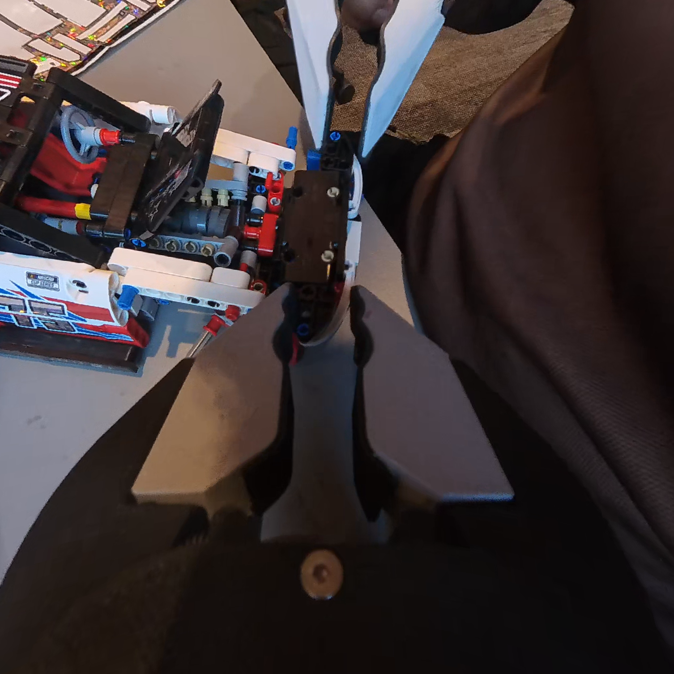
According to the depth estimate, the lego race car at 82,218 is 0.14 meters from the camera.
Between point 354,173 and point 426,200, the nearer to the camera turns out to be point 354,173.
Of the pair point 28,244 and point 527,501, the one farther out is point 28,244.
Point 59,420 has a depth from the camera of 0.16 meters.
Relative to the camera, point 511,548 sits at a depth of 0.06 meters.
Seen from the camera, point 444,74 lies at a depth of 1.25 meters.
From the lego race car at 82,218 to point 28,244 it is 0.02 meters.
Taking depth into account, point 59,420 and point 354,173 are 0.18 meters apart.
